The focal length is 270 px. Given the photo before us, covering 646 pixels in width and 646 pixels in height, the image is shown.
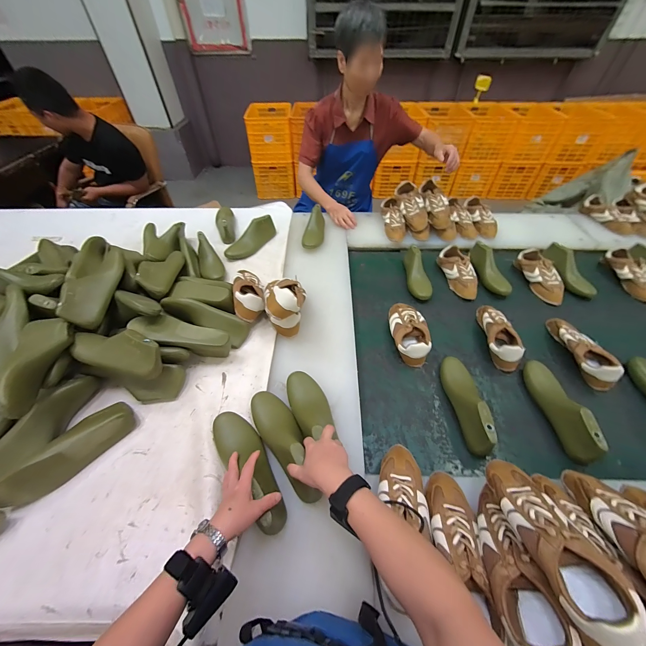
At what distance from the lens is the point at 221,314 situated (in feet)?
2.505

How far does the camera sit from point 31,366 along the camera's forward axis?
1.834ft

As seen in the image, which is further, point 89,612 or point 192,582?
point 89,612

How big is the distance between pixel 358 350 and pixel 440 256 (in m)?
0.533

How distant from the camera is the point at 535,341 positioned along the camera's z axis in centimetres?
83.9

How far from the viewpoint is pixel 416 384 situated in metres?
0.745

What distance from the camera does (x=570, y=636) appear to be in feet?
1.104

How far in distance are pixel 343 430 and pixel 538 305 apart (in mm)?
823

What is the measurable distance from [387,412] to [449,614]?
0.444m

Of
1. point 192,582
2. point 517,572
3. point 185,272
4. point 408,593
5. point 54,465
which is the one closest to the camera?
point 408,593

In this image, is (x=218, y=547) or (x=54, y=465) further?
(x=54, y=465)

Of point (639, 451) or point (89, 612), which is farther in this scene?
point (639, 451)

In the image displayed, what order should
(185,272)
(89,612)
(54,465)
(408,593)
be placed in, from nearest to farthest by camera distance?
(408,593) < (89,612) < (54,465) < (185,272)

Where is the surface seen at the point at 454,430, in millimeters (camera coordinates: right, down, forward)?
(318, 260, 661)

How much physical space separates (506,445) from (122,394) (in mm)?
962

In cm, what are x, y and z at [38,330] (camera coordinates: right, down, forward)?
(-64.9, 1.7, 62.4)

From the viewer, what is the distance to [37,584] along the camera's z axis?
0.459m

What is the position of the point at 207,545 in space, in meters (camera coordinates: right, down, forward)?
(-0.154, 0.297, 0.365)

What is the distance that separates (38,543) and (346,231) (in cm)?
120.3

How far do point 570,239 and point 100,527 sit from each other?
5.817 ft

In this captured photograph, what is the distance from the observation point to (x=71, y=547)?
48.7cm

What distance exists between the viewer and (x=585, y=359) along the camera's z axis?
740 millimetres

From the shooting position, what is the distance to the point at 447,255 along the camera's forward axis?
3.381 ft
